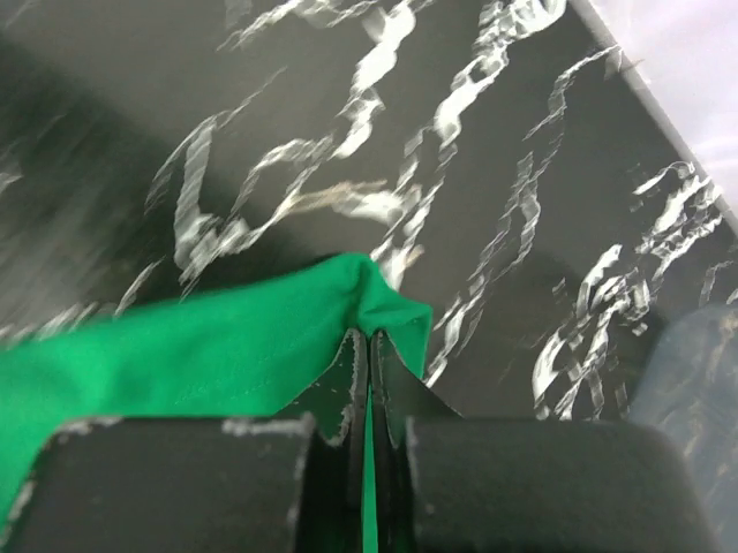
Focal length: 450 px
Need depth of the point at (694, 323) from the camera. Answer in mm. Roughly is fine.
246 mm
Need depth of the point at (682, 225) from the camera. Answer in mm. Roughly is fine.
234 mm
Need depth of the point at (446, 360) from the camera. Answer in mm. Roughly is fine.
173 mm
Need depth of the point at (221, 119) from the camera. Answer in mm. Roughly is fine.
131 mm
